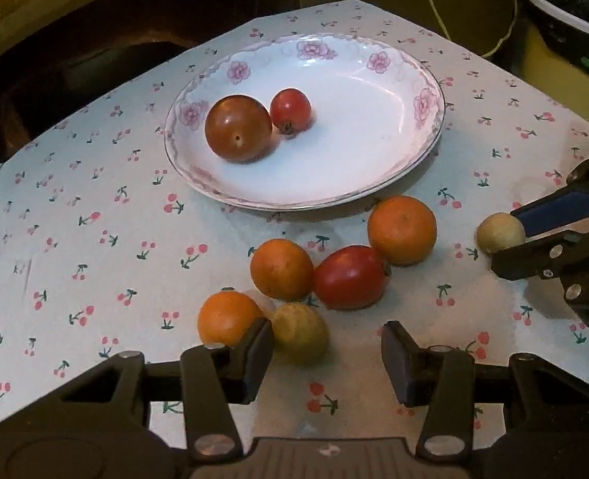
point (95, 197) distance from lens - 26.0 cm
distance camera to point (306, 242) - 21.6 cm
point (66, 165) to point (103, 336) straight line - 17.3 cm
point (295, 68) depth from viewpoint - 29.4 cm
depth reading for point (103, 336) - 19.6 cm
